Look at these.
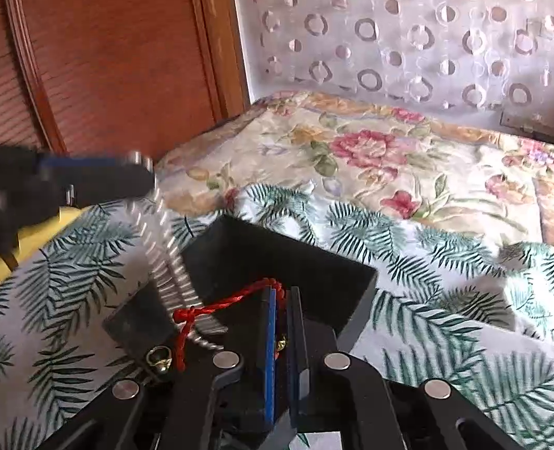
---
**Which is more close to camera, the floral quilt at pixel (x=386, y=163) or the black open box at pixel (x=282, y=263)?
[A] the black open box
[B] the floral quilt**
[A] the black open box

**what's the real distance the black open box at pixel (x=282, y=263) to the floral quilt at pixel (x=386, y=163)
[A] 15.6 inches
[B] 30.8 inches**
[B] 30.8 inches

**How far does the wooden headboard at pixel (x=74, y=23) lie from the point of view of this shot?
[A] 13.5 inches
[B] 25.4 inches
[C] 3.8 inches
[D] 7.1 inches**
[B] 25.4 inches

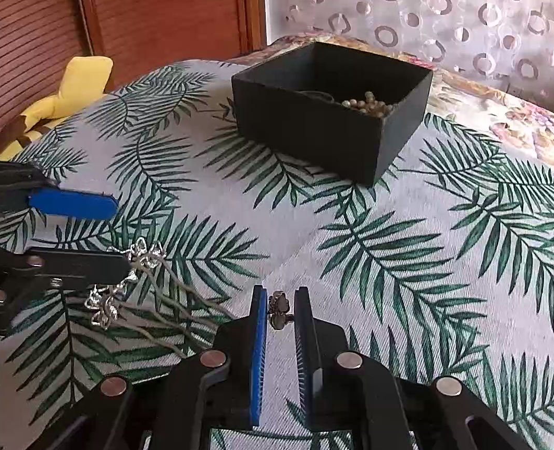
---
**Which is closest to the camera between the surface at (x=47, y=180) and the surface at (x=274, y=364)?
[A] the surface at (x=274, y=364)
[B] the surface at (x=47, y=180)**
[A] the surface at (x=274, y=364)

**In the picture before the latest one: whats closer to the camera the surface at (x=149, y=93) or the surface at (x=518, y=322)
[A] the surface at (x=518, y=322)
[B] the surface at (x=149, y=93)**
[A] the surface at (x=518, y=322)

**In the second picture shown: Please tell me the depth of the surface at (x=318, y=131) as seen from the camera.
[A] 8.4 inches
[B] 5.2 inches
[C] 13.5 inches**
[A] 8.4 inches

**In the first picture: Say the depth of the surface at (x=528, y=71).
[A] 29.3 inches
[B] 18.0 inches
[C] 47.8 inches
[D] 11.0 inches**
[C] 47.8 inches

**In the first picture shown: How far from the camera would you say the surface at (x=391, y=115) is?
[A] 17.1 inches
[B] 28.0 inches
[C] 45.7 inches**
[C] 45.7 inches

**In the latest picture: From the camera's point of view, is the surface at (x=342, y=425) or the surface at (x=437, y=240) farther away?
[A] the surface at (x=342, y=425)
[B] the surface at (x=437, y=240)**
[B] the surface at (x=437, y=240)

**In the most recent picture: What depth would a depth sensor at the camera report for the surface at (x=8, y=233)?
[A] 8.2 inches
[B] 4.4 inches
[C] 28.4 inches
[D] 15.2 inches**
[A] 8.2 inches

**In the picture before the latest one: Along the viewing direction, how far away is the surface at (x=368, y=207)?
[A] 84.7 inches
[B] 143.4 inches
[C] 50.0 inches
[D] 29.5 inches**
[D] 29.5 inches

